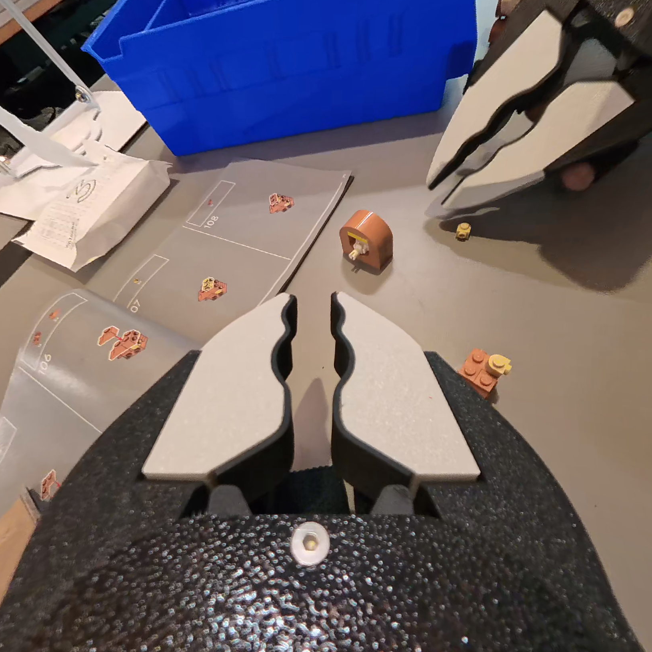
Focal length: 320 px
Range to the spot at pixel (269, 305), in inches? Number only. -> 4.5
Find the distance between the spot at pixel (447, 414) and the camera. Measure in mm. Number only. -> 76
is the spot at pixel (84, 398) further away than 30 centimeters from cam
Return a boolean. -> False
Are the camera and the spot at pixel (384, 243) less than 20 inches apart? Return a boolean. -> True
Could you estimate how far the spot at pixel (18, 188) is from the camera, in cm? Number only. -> 35.7
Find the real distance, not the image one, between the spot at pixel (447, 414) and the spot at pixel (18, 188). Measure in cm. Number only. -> 50.8
